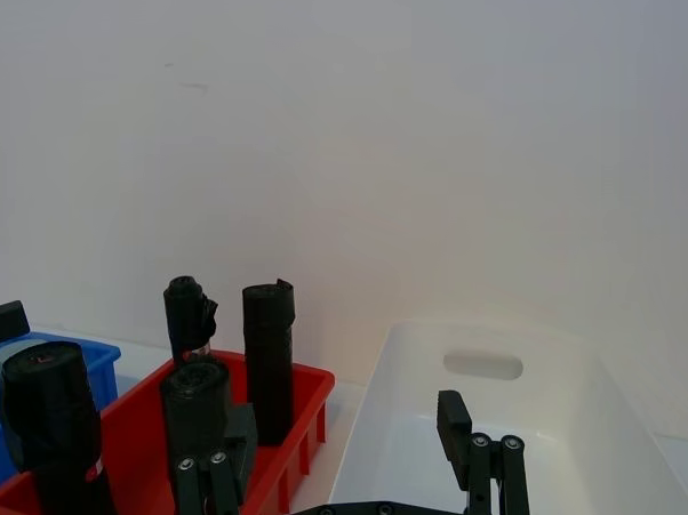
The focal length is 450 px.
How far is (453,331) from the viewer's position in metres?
0.472

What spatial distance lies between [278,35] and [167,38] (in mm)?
136

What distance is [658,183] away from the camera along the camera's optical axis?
413 mm

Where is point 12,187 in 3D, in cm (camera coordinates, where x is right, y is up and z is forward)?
(-47.3, 10.0, 62.9)

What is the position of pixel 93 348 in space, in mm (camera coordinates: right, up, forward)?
(-281, -103, 495)

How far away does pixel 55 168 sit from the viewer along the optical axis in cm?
59.9

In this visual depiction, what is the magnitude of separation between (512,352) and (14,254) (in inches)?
27.87

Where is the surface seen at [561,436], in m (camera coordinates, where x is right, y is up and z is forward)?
(0.218, -0.180, 0.448)

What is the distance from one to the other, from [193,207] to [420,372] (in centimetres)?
33.5

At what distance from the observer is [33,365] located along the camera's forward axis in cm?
28.3

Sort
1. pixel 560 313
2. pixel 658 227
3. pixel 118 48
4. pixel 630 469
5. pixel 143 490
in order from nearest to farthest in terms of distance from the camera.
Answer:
pixel 630 469, pixel 143 490, pixel 658 227, pixel 560 313, pixel 118 48

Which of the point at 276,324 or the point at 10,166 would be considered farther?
the point at 10,166

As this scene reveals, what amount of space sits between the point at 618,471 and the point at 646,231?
0.220 m

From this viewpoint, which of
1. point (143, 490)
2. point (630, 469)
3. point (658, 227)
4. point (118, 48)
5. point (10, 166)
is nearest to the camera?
point (630, 469)

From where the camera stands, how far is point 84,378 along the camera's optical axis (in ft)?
0.990

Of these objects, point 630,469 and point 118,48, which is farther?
point 118,48

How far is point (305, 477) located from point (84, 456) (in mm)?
196

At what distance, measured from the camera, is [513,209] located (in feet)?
1.492

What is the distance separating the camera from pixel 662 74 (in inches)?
15.33

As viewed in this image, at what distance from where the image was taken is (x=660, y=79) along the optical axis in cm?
39.1

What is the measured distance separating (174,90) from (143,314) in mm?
308

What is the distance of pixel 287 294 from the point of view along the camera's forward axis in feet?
1.362
